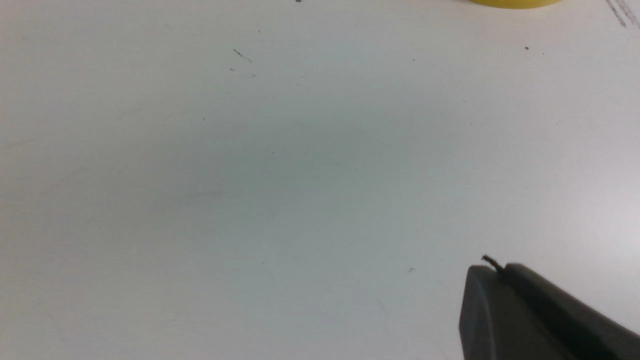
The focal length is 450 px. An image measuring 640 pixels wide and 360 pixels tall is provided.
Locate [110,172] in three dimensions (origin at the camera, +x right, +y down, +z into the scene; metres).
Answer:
(-0.120, -0.008, 0.257)

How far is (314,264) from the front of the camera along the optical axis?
261 mm

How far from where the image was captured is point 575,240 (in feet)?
0.974

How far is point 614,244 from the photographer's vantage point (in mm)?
301

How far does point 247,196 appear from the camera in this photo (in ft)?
0.874

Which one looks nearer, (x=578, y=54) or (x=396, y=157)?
(x=396, y=157)

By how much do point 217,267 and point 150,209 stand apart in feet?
0.164

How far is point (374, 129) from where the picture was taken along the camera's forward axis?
295mm

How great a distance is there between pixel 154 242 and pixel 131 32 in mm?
136

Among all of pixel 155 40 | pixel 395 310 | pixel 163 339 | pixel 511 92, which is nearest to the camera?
pixel 163 339

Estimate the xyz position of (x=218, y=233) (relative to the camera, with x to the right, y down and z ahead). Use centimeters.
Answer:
(-5.9, 2.7, 25.7)

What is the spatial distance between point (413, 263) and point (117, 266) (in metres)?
0.167

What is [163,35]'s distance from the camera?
288 millimetres

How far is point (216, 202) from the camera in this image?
26.2cm

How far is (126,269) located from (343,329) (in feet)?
0.401

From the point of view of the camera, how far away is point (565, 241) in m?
0.295

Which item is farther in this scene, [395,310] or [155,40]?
[155,40]

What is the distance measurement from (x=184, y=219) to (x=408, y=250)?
0.437ft

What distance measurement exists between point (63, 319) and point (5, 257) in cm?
4.5

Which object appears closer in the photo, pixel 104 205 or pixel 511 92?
pixel 104 205

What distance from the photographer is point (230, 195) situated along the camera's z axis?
0.869 feet

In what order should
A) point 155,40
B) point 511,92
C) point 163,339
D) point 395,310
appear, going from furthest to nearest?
point 511,92 > point 155,40 > point 395,310 > point 163,339

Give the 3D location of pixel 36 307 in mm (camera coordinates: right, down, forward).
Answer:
(-145, 62, 230)
